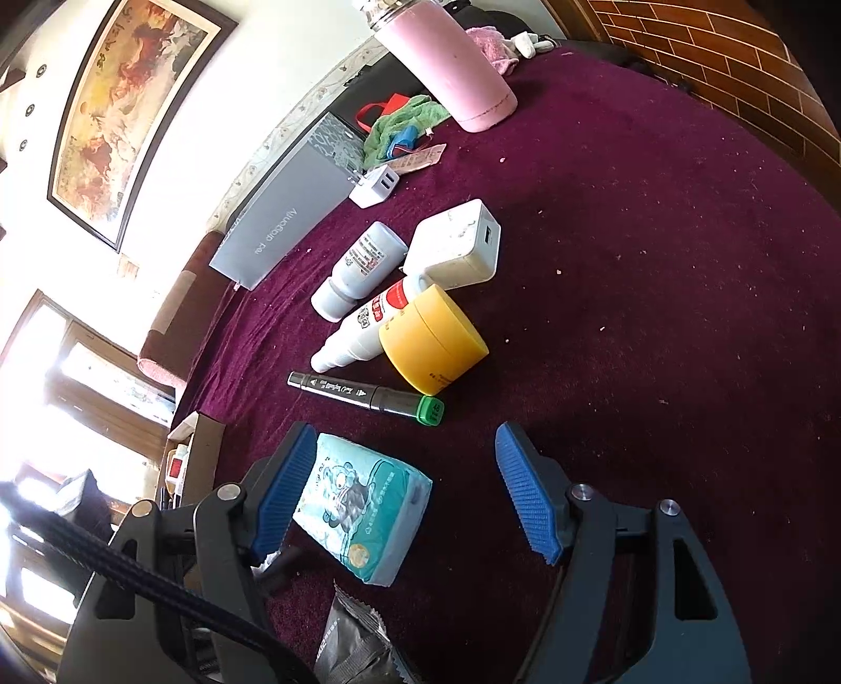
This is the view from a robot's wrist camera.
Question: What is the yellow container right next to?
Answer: A white bottle with red markings

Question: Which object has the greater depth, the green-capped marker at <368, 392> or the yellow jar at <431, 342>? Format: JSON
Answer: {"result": "green-capped marker"}

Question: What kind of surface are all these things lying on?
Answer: A dark purple velvety cloth

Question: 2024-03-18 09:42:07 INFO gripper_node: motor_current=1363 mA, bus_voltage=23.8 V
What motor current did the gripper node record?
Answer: The gripper node recorded a motor current of 1363 mA.

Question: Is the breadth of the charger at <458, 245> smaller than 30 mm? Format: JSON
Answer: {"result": false}

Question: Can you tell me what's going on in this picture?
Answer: A gripper with blue pads is poised over a cloth-covered table scattered with everyday items such as bottles, a marker, chargers and a small teal pack, in a room with a framed painting and bright windows.

